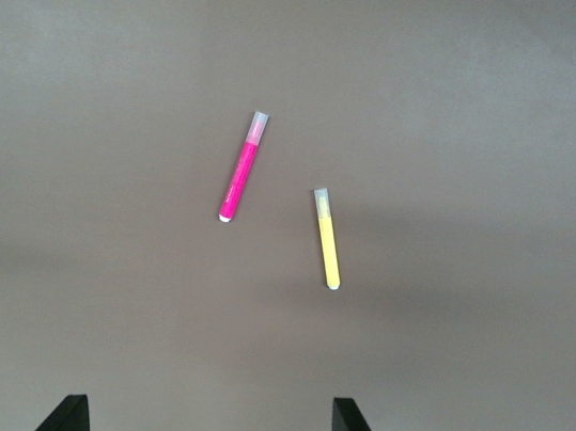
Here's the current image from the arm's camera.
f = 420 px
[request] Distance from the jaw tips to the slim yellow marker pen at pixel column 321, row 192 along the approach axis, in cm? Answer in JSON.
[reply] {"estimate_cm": 35}
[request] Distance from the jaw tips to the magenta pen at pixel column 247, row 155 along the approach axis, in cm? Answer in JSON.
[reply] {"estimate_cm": 33}
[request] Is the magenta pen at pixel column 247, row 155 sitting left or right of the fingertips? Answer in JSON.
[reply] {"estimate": "right"}
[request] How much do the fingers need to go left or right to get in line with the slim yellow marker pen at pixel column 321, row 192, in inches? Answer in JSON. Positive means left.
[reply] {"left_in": -4}
